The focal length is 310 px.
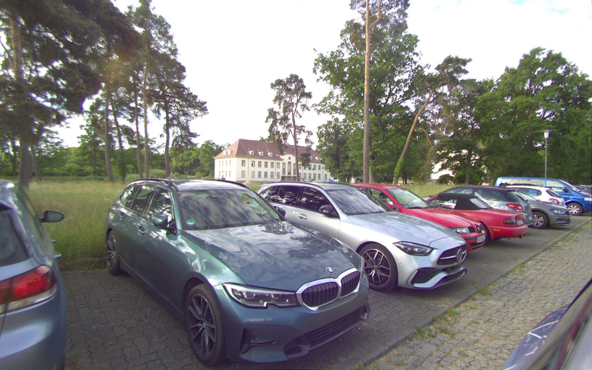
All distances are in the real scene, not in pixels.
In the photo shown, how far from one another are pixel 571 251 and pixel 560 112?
61.2 meters

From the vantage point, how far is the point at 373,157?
167ft

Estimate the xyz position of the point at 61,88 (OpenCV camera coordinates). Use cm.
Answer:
(-487, -190, 648)

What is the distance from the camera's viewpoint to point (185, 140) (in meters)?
49.2

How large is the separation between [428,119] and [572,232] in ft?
132

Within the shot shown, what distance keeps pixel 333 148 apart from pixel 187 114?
3906 centimetres

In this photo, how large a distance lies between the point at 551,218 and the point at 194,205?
12395 mm

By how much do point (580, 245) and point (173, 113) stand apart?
154 ft

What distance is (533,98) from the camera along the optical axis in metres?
54.8

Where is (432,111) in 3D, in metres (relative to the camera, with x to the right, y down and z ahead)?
(21.16, -10.12, 46.04)

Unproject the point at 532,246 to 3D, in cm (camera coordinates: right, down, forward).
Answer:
(592, 154, 753)

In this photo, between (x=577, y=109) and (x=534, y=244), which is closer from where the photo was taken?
(x=534, y=244)

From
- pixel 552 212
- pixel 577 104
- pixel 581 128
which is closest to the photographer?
pixel 552 212

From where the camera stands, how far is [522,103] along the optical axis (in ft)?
180

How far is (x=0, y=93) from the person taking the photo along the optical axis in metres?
8.67

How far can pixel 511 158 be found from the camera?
50585mm

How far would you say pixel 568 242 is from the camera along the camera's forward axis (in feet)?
28.0

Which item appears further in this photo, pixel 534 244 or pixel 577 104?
pixel 577 104

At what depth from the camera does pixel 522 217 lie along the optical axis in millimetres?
7545

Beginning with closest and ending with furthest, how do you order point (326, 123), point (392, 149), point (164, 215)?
1. point (164, 215)
2. point (392, 149)
3. point (326, 123)

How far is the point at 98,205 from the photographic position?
17.4 ft

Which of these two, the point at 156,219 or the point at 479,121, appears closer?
the point at 156,219

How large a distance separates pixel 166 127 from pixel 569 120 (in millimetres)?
73759
